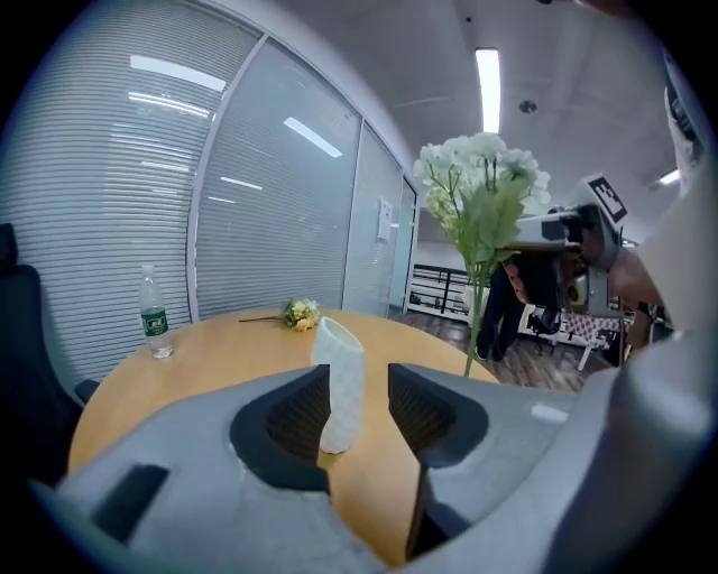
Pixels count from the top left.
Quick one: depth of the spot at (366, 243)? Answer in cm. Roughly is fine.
168 cm.
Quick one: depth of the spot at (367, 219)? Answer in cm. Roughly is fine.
162 cm.
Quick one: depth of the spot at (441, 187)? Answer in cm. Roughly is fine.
16 cm.
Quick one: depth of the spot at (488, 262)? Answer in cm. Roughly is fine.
14 cm.
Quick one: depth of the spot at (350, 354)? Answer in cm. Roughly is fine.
16 cm.
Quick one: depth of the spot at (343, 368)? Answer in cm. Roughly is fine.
16 cm.
